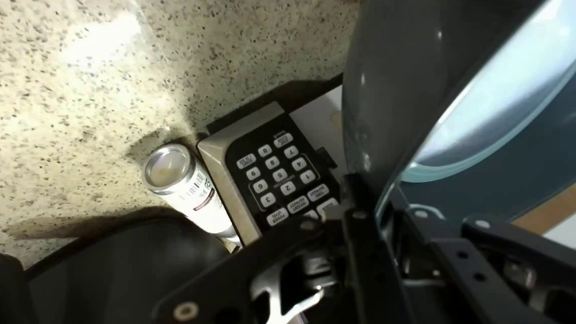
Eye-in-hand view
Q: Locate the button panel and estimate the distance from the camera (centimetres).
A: 281,179, 31.7 centimeters
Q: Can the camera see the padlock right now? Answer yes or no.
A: no
